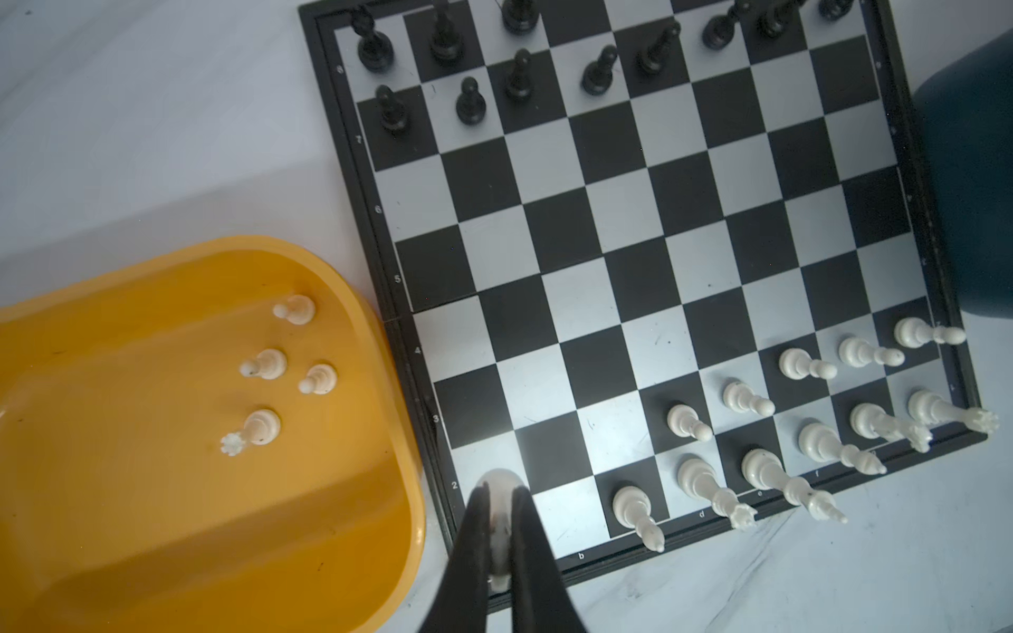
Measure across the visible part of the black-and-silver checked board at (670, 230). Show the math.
Physical size ~ 30.9 cm
Opposite edges: (383, 309), (913, 165)
Size in the image = sqrt((913 - 383)**2 + (309 - 165)**2) = 549 px
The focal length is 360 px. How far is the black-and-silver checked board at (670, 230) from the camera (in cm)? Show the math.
Distance = focal length * physical size / size in the image = 360 * 30.9 / 549 = 20.3 cm
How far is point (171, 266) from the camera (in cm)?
13.9
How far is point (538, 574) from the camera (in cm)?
6.6
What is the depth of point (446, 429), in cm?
19.2
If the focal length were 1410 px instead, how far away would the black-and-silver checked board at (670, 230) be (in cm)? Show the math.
Distance = focal length * physical size / size in the image = 1410 * 30.9 / 549 = 79.4 cm
